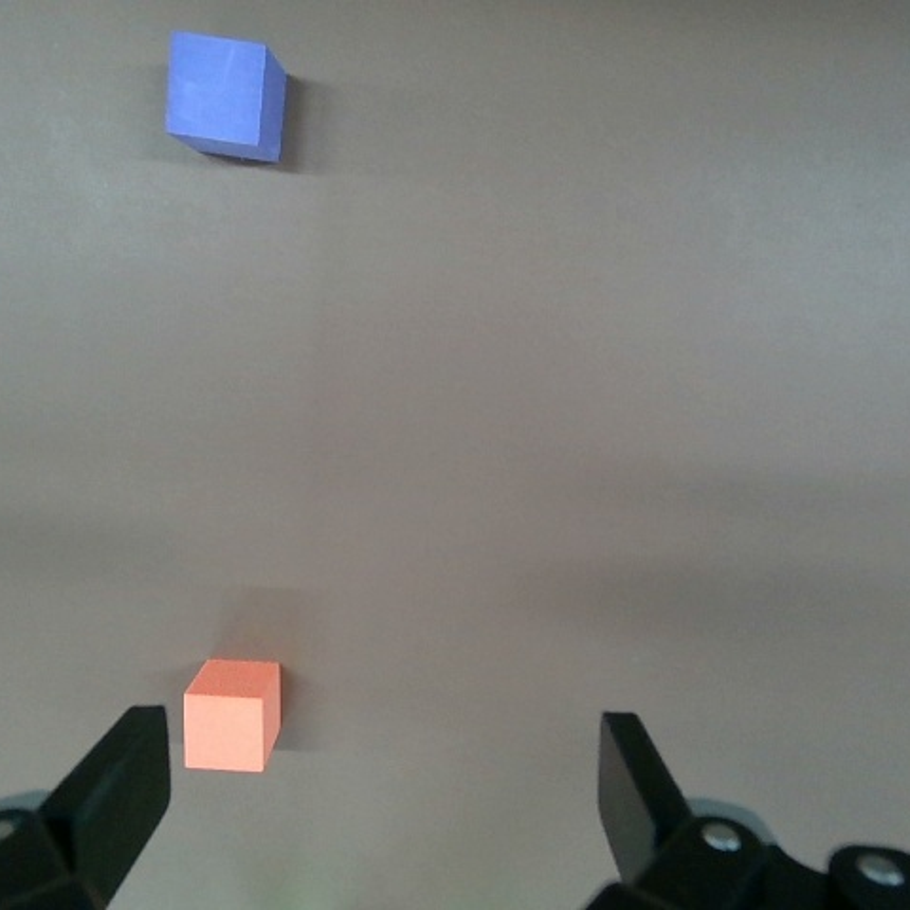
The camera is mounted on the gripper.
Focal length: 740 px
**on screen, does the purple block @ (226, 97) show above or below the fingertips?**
above

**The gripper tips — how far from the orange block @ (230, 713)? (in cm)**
43.4 centimetres

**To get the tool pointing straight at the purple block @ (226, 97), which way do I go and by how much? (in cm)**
left 12.0 centimetres; up 25.1 centimetres

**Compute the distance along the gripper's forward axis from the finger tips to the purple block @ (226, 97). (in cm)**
32.8 centimetres

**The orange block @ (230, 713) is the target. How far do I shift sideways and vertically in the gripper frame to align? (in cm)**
left 14.3 centimetres; down 17.7 centimetres

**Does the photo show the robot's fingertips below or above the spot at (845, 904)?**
above

